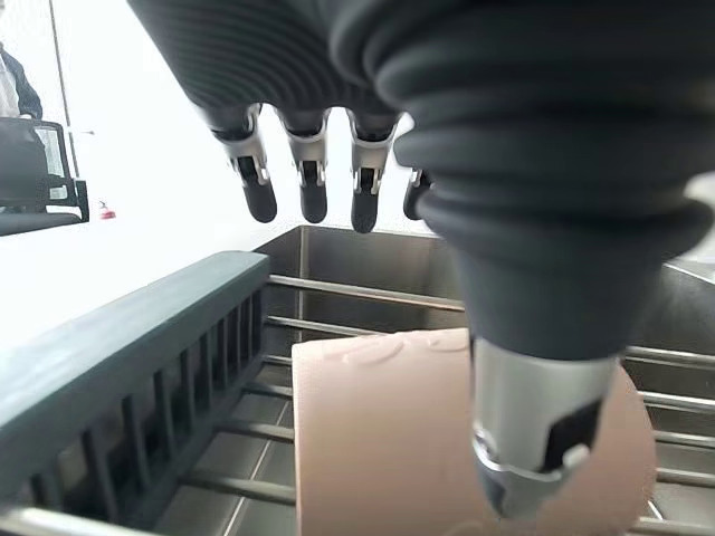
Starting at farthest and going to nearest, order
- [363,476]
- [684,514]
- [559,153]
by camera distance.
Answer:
[684,514]
[363,476]
[559,153]

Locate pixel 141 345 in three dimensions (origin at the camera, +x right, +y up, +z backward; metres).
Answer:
(-0.068, -0.018, -0.108)

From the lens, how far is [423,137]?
0.207 ft

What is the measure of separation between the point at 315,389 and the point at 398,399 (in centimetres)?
2.5

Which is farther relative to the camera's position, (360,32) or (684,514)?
(684,514)

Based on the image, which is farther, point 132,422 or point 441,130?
point 132,422

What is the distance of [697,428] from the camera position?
0.673 feet

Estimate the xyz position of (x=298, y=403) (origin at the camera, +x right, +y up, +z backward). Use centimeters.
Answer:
(-1.9, -3.5, -10.5)

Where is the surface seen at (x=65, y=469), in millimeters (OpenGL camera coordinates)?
(-75, -46, -88)

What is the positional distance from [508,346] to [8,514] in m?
0.10

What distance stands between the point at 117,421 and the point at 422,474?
0.291ft

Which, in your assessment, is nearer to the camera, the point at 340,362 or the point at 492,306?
the point at 492,306

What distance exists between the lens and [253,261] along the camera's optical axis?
0.657 ft

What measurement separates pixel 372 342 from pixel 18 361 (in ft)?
0.31

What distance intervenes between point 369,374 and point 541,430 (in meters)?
0.05

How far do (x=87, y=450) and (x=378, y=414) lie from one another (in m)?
0.08

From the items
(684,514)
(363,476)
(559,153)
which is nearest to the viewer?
(559,153)

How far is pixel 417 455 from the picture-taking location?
9.7cm

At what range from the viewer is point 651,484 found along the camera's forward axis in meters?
0.10

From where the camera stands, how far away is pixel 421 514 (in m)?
0.09

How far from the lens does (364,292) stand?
26.8cm

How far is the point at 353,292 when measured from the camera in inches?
10.70

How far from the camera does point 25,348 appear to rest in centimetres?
9.2
